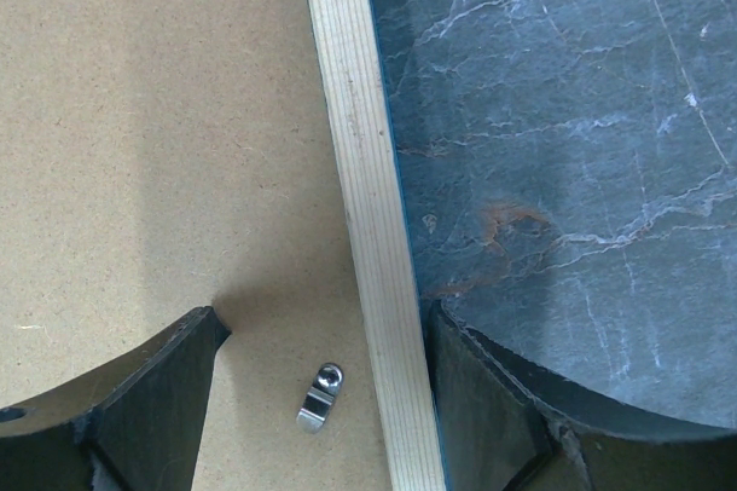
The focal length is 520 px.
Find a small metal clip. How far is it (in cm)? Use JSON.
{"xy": [320, 397], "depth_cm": 15.5}
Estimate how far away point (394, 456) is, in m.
0.14
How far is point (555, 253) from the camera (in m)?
0.14
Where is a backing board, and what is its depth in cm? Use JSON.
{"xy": [58, 148], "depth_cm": 15.3}
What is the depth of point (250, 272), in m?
0.15
